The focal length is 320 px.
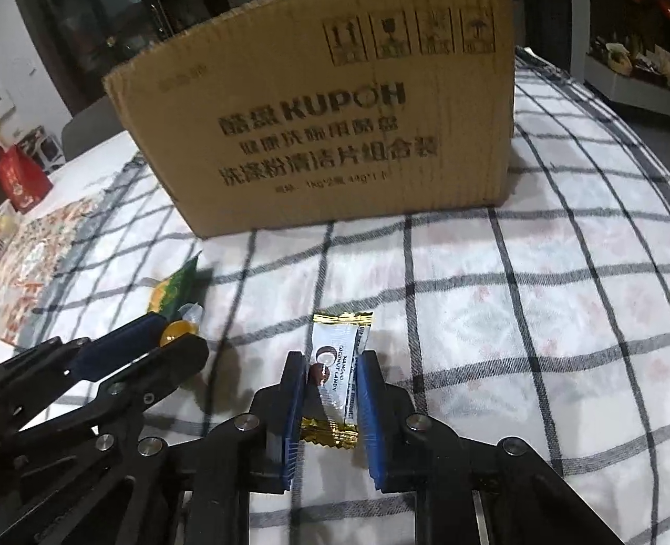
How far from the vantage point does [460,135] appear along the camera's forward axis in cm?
16.0

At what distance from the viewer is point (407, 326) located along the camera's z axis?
16.6 cm

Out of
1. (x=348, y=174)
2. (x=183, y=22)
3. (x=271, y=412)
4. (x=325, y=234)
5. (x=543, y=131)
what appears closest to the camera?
(x=271, y=412)

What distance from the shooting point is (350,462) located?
130 mm

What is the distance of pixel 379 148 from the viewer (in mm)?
172

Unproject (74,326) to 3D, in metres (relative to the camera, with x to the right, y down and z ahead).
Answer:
(-0.246, 0.052, 0.231)

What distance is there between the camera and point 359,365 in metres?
0.116

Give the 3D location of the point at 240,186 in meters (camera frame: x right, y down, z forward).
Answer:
(-0.061, -0.056, 0.201)

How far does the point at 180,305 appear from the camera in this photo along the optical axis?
0.188 m

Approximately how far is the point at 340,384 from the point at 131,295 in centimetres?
20.9

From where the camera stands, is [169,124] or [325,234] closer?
[169,124]

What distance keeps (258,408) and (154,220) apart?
0.931ft

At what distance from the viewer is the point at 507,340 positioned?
0.147 m

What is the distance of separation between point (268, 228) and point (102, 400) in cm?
16.9

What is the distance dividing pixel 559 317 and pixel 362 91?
158mm

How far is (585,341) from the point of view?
0.132 meters

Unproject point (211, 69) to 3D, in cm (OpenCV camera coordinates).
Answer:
(-6.3, -10.5, 13.5)

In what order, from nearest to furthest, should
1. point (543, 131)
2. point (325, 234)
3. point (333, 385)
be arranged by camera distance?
point (333, 385) → point (325, 234) → point (543, 131)

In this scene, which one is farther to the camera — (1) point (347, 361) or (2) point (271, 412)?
(1) point (347, 361)

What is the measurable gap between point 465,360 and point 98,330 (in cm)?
27.6

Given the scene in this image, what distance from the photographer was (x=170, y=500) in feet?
0.193

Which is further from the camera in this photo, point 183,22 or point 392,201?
point 183,22

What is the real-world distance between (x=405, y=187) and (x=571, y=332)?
0.131 meters
